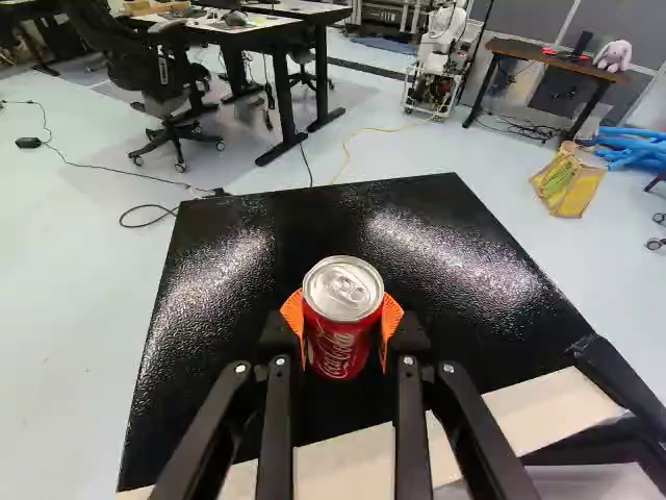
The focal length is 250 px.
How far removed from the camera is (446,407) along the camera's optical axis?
0.374 feet

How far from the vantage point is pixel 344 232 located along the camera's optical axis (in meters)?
0.358

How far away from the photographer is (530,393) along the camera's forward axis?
0.230 metres

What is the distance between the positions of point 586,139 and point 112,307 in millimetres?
3871

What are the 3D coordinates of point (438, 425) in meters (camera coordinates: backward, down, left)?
(-0.211, 0.142, -0.081)

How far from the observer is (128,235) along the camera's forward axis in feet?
4.461

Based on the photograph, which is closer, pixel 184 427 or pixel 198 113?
pixel 184 427

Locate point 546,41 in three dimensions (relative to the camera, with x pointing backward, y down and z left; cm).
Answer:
(-225.8, -205.8, -192.0)

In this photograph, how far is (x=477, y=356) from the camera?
253mm

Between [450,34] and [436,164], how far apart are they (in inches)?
47.91

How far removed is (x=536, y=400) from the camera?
22.6cm

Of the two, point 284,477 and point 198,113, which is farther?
point 198,113

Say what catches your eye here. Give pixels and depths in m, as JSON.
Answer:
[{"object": "red can", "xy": [341, 323], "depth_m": 0.156}]

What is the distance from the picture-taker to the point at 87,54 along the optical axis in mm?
3476

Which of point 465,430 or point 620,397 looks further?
point 620,397

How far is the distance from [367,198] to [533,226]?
5.657 feet

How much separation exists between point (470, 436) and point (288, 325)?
10.3 centimetres

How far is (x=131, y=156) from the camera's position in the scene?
5.684ft
